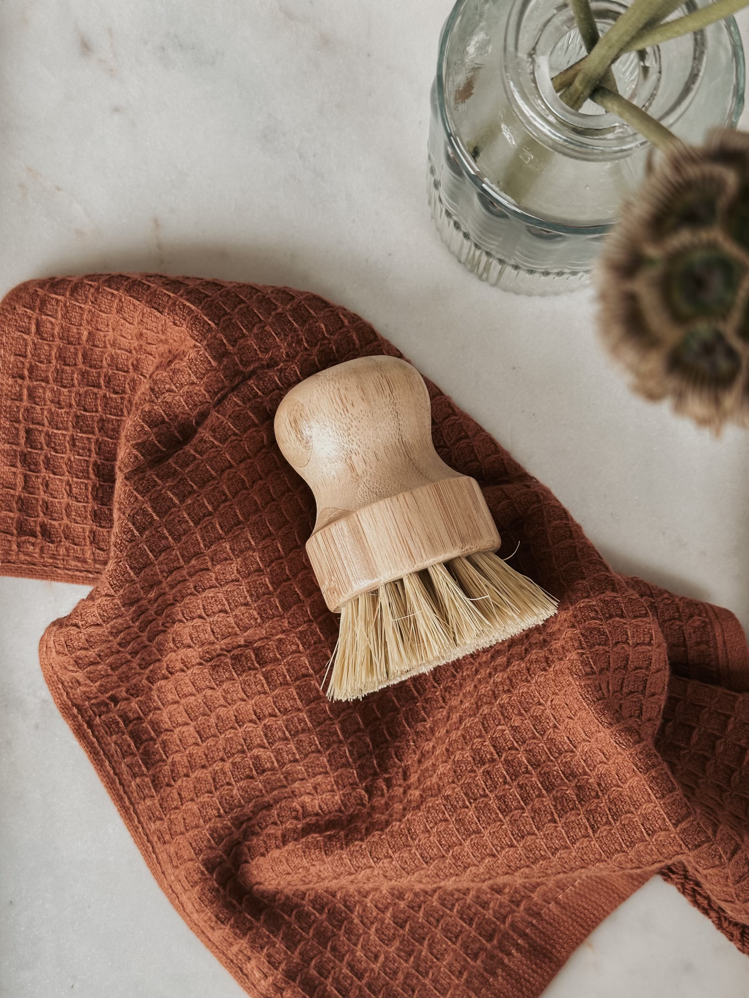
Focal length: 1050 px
**what depth is the natural bristle at
Answer in cm.**
29.3 centimeters

**The cleaning brush, length end to end? Answer in cm.**
9.0 centimeters

**Ignore everything else; how wide is the cleaning brush? Answer in cm.**
5.2 centimeters

